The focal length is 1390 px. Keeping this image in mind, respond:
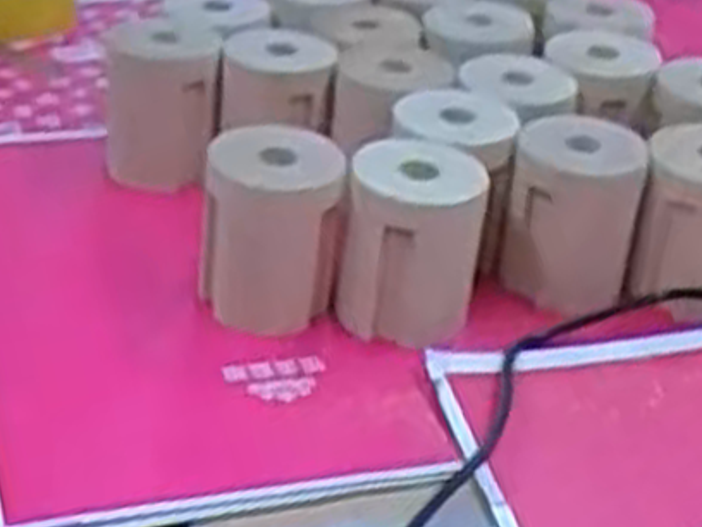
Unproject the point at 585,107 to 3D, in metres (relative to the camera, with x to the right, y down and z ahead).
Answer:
(0.152, -0.101, 0.904)

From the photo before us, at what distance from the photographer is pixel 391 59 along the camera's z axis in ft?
3.136

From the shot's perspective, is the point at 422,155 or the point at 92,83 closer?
the point at 422,155

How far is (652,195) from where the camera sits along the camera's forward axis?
2.696 feet

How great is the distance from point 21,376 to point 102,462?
99 millimetres

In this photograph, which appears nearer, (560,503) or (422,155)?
(560,503)

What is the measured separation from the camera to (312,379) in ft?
2.602

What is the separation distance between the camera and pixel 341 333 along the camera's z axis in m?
0.837

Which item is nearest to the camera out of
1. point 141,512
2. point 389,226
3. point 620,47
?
point 141,512

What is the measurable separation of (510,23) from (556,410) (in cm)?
34.1

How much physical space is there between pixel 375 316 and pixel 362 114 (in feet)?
0.536

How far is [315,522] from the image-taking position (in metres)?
0.701

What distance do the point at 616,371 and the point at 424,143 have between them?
0.572ft

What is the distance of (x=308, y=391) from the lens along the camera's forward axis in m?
0.786

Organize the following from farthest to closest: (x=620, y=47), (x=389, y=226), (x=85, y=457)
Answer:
(x=85, y=457) → (x=620, y=47) → (x=389, y=226)

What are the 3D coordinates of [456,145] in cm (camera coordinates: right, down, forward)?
(6.4, -7.1, 84.0)

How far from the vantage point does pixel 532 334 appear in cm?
83.0

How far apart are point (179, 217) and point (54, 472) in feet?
0.905

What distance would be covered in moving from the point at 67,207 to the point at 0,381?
0.186m

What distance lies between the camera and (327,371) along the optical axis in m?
0.804

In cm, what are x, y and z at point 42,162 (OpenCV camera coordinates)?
(-22.2, -7.2, 98.7)

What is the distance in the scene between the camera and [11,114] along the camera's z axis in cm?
108.1

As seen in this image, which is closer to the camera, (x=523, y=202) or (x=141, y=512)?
(x=141, y=512)
